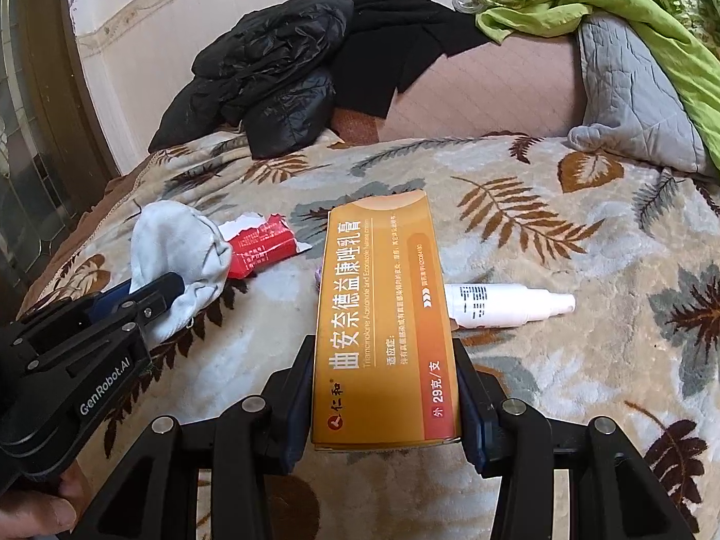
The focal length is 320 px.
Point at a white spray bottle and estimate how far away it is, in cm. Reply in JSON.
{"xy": [511, 306], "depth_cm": 19.2}
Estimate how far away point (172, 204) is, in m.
0.153
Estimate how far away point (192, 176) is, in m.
0.463
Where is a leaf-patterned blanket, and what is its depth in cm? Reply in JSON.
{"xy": [619, 319], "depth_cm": 18.4}
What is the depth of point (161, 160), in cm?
52.5
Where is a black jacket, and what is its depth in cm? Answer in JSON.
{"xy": [263, 77], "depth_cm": 45.0}
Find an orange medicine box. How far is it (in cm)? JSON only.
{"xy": [385, 324], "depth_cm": 10.4}
